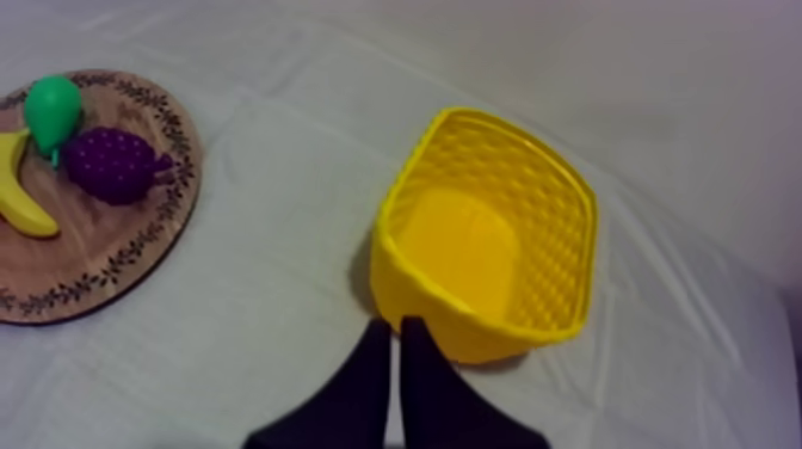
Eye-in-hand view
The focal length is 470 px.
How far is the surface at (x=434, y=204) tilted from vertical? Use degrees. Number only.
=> 85
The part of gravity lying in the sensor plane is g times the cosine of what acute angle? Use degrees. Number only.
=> 51
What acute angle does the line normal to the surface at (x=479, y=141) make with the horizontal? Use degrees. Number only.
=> 6
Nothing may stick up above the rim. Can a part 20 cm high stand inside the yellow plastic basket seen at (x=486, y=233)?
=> No
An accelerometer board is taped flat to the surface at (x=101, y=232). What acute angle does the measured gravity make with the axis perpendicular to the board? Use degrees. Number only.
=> 9
